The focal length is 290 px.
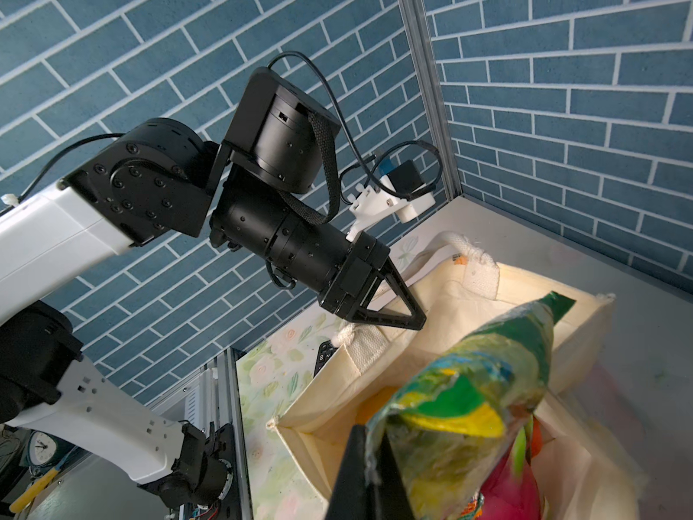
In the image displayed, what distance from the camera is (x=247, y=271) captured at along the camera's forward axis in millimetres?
710

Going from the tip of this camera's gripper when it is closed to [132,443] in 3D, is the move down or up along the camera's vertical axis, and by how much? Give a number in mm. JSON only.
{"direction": "down", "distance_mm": 154}

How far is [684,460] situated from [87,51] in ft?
3.01

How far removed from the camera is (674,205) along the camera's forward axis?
375mm

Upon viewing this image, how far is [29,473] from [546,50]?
4.606 feet

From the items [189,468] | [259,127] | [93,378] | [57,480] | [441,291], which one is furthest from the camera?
[57,480]

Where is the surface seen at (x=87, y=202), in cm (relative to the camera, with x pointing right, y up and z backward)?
(-16.3, 3.3, -19.7)

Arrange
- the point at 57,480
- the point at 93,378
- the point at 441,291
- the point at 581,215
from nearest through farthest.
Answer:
1. the point at 441,291
2. the point at 93,378
3. the point at 581,215
4. the point at 57,480

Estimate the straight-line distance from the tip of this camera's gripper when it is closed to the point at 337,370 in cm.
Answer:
17.4

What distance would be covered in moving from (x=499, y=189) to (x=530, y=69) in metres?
0.26

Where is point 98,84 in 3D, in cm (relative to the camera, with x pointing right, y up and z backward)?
(-37.9, 25.1, -48.7)

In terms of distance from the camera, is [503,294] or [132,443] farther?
[132,443]

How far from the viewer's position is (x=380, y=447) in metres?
0.08

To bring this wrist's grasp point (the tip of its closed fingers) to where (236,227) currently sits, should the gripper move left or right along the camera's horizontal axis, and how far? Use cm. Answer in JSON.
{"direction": "left", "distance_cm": 8.8}

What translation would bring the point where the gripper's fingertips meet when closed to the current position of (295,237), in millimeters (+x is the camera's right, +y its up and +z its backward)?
(-44, 70, -141)

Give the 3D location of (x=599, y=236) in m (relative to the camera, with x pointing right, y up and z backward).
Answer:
(0.459, 0.039, -0.503)

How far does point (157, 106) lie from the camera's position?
52.4 centimetres

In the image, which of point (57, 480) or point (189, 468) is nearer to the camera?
point (189, 468)

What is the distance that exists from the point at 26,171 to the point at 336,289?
57.8cm

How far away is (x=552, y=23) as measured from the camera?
39.8cm

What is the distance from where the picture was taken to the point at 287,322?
81.9 cm

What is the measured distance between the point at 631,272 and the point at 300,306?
703mm

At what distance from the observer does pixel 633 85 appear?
0.35 meters

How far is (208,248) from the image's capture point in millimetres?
653

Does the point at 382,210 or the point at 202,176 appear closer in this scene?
the point at 202,176

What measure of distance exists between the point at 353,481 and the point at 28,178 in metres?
0.69

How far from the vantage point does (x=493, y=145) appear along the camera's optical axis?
61.8cm
